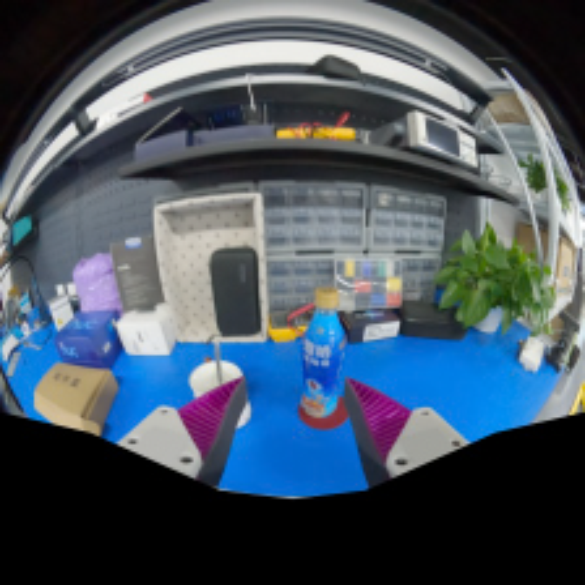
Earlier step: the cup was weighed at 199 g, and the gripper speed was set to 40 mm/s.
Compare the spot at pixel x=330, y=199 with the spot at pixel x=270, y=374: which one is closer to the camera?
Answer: The closer one is the spot at pixel x=270, y=374.
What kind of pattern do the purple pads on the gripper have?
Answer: Ridged lines
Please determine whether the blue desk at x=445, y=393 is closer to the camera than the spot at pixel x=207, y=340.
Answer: Yep
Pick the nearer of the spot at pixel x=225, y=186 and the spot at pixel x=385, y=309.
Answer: the spot at pixel x=225, y=186
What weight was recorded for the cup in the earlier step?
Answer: 199 g
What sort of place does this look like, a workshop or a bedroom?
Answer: Workshop
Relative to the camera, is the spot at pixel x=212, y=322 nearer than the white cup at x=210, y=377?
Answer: Nope
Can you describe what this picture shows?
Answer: A two-fingered gripper reaches over a blue work surface with a bottle, a white cup, several boxes and a leafy plant, with storage drawers and a shelf behind.
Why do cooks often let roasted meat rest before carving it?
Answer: Resting helps the meat hold on to its juices when it is cut.
